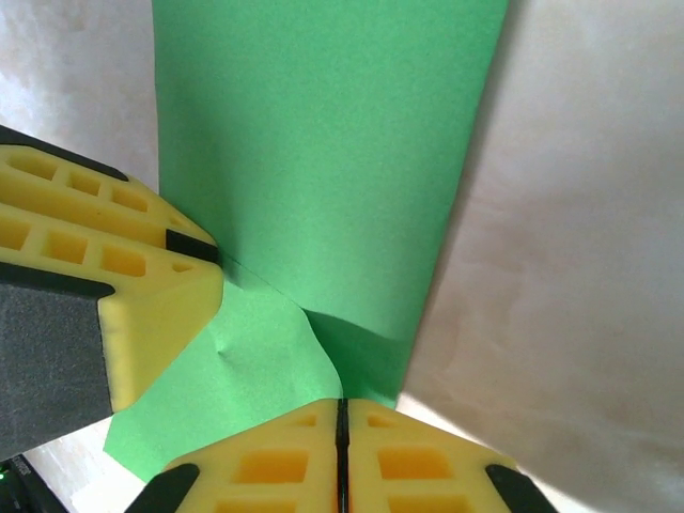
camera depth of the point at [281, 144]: 4 in.
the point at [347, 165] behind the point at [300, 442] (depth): 1 in.
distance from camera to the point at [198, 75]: 4 in.
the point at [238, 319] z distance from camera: 5 in.
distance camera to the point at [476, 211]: 3 in.
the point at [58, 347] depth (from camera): 3 in.
